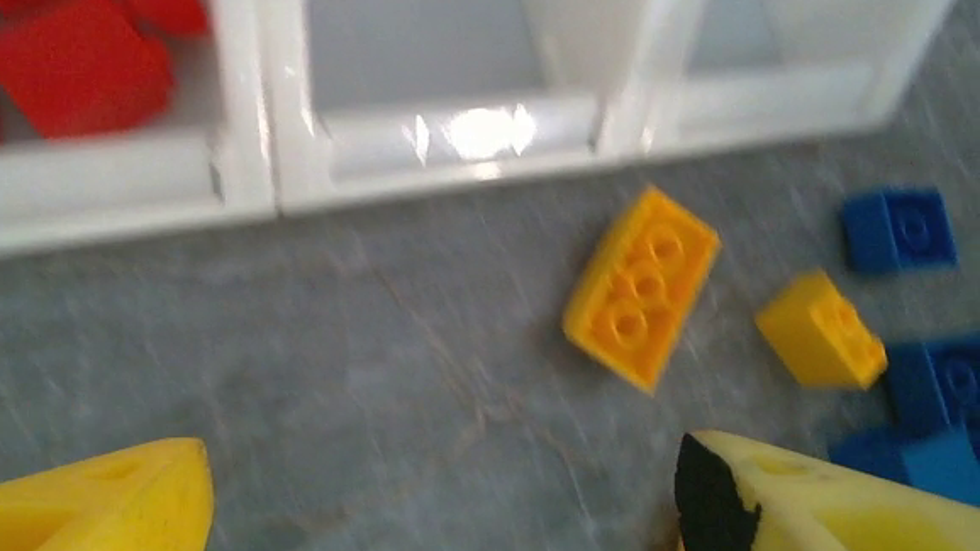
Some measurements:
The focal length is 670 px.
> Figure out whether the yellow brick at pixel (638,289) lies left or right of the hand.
right
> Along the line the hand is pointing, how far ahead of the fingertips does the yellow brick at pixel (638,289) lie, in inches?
5 in
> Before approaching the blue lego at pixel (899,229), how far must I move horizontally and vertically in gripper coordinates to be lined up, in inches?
right: 7 in and down: 2 in
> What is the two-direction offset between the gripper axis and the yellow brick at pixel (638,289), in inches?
right: 3 in and down: 2 in
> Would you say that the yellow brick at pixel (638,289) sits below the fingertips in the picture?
no
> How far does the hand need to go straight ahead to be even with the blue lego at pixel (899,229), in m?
0.17 m
